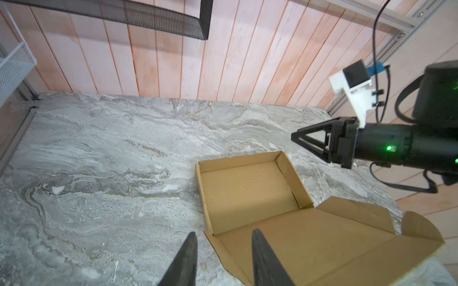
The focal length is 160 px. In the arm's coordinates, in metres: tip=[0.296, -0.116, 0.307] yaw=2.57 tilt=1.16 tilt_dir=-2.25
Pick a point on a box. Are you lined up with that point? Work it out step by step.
Box: pixel (336, 243)
Spot straight below the gripper: (187, 274)
Gap right in the picture ≈ 0.222 m
Gap up in the picture ≈ 0.029 m
Picture right, in the arm's axes = (cos(yaw), sin(yaw)) = (cos(2.57), sin(2.57)) = (-0.841, 0.541)
Picture up, in the arm's axes = (-sin(yaw), cos(yaw)) = (-0.541, -0.841)
Move = gap right × picture right + gap up × picture up = 0.222 × (-0.841, 0.541) + 0.029 × (-0.541, -0.841) = (-0.202, 0.096) m
New position = tip + move = (0.296, -0.116) + (-0.202, 0.096) = (0.094, -0.020) m
Length of the move = √((-0.202)² + 0.096²) = 0.224 m
Lined up (within 0.02 m)? 0.224 ≥ 0.02, so no
